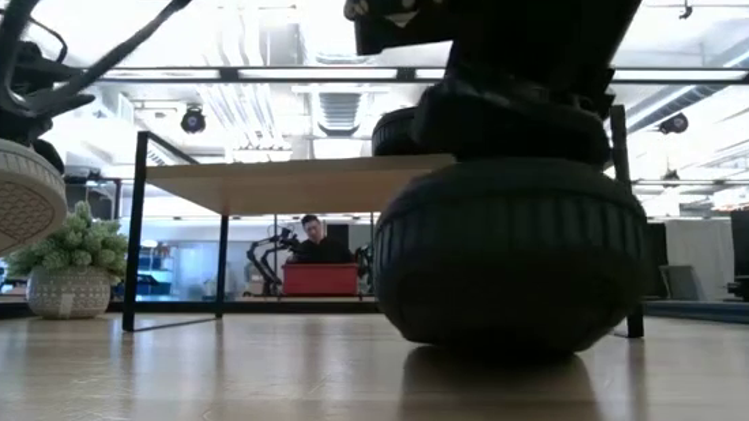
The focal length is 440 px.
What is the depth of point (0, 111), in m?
0.380
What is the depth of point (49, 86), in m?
0.447
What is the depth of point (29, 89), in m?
0.431
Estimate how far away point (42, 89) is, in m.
0.442
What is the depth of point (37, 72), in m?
0.352
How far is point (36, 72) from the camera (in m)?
0.352
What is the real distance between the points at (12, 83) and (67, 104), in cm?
9.7
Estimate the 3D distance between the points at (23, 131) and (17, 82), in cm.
6.9
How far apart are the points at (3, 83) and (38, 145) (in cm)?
6.3
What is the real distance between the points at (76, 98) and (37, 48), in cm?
11.2
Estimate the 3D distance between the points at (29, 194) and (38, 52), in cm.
14.2
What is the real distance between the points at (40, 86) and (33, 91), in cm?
0.9
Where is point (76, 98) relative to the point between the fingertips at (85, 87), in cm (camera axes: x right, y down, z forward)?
-0.7, 0.9, 0.0
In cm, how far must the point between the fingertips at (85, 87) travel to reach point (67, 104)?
2.0
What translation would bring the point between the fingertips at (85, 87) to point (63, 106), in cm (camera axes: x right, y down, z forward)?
-1.8, 1.6, 0.0
